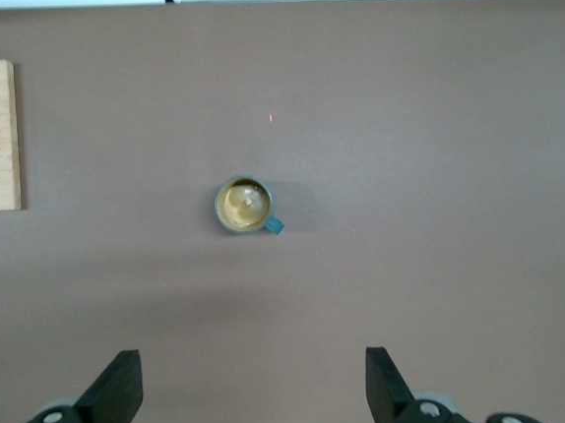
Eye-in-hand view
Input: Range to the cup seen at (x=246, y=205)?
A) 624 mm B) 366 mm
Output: A
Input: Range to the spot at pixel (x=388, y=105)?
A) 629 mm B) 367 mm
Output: A
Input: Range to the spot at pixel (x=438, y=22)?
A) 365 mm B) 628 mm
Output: B
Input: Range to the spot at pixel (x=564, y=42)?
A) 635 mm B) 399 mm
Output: A
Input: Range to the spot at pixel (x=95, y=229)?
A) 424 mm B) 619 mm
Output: B
